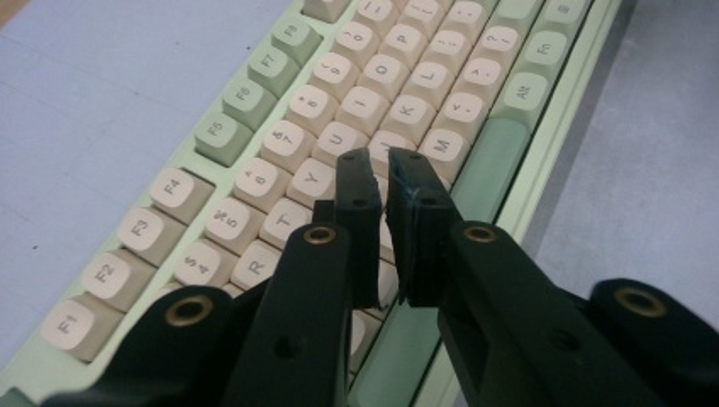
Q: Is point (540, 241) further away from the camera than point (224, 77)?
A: Nope.
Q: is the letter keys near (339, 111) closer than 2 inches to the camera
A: Nope.
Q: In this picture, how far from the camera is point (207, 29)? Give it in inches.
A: Approx. 9.2 inches.
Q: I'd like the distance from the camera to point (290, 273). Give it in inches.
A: Approx. 2.6 inches.
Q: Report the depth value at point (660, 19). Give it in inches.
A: Approx. 7.1 inches.
